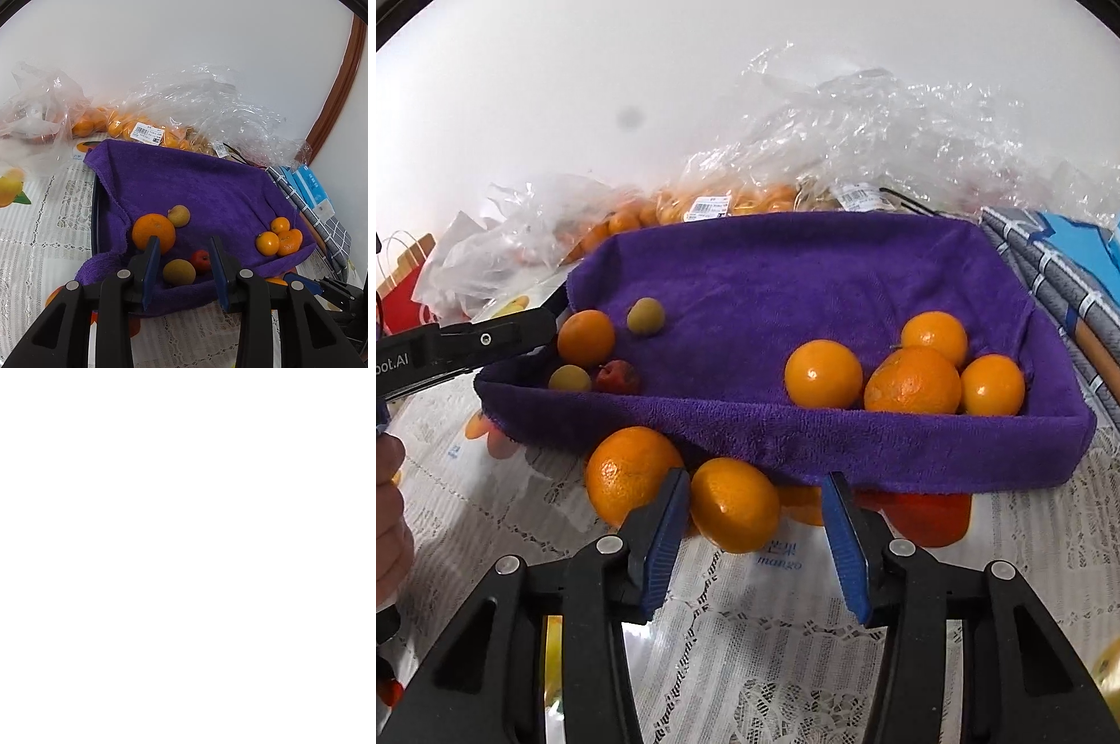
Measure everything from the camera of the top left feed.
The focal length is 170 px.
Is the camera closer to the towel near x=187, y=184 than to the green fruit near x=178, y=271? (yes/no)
no

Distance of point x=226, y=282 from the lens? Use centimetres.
7.0 centimetres

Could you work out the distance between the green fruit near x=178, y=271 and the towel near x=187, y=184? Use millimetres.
158 millimetres

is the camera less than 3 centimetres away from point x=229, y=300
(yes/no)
no

